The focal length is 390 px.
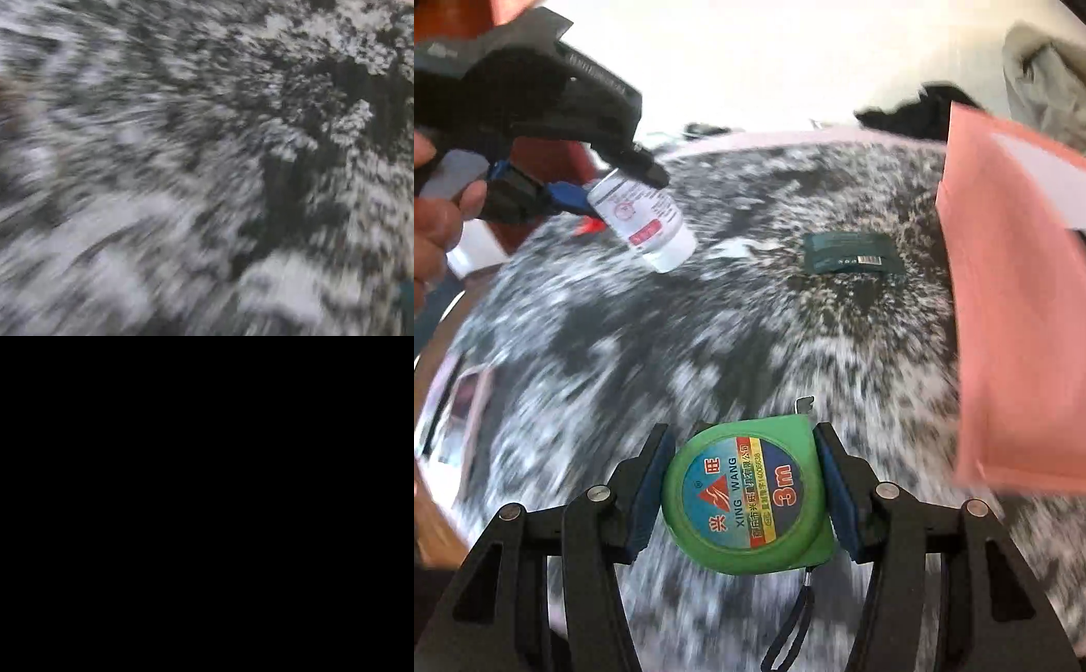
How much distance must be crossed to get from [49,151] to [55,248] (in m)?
0.068

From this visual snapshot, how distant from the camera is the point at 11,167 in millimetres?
240

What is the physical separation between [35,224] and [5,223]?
0.066 feet

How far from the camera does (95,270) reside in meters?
0.214

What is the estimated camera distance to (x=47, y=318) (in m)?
0.194

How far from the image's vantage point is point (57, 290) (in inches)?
8.01

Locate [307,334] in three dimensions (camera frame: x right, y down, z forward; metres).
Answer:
(0.057, 0.095, 0.209)

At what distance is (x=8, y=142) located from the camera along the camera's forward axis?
24.9cm

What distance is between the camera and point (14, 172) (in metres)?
0.238

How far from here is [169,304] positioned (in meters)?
0.210

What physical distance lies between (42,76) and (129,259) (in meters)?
0.163

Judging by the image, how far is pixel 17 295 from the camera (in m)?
0.197

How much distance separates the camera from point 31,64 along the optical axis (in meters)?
0.291

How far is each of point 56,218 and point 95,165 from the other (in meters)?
0.043

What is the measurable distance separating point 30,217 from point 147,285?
0.083 m

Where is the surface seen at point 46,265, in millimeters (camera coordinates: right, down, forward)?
(-93, 51, 210)

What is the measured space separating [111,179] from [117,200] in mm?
16

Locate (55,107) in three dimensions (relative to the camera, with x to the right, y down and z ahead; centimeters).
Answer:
(-10.8, -4.7, 27.1)
